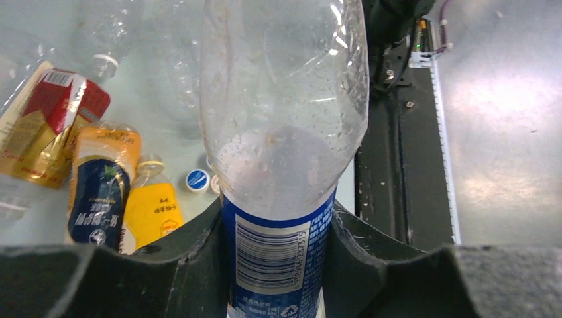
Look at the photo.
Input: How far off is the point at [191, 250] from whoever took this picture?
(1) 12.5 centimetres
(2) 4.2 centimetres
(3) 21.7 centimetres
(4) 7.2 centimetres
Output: 4
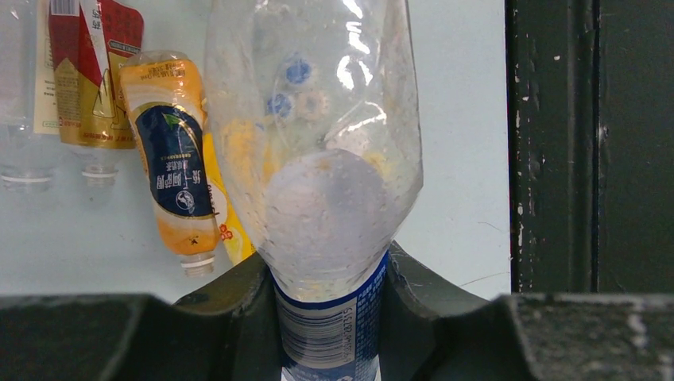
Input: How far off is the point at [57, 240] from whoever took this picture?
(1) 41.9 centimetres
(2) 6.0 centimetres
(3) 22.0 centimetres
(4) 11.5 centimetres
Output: 1
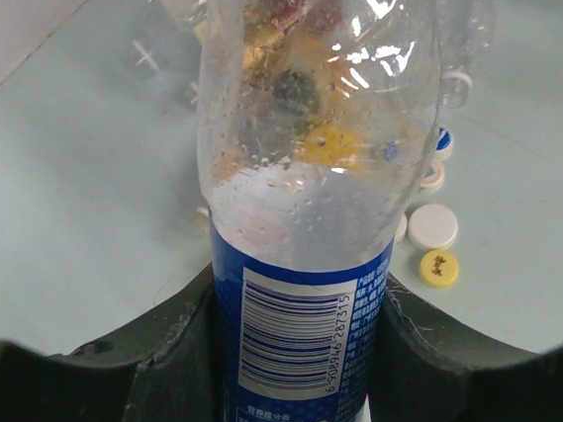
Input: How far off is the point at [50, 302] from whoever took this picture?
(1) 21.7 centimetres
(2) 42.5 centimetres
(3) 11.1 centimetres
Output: 2
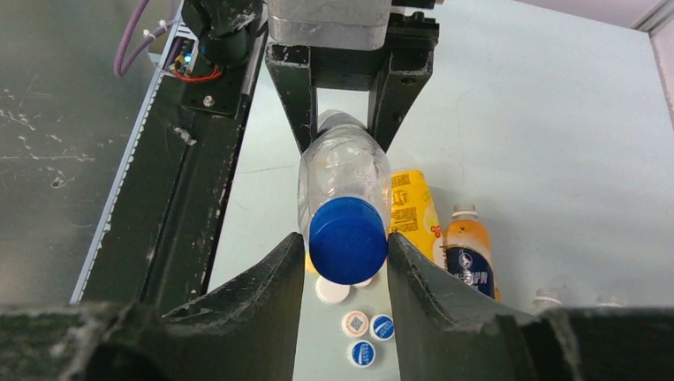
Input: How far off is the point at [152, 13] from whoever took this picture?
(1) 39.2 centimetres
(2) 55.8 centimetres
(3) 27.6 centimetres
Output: 2
